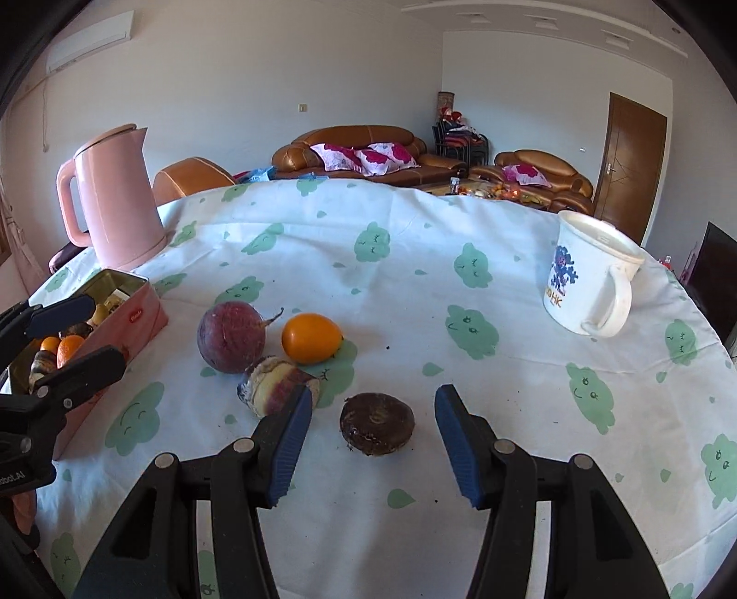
From the lens, point 543,490 is about 6.0 cm away.
The estimated depth of point 555,359 from the camera is 19.6 cm.
In the comparison between point 387,244 and point 524,455, the closer to the camera is point 524,455.
In this image, the depth of point 322,146 is roughly 218.3 cm.
As far as I can tell, point 375,267 is 29.8 cm from the camera.
The camera sees point 493,503 at a depth of 6.0 cm.
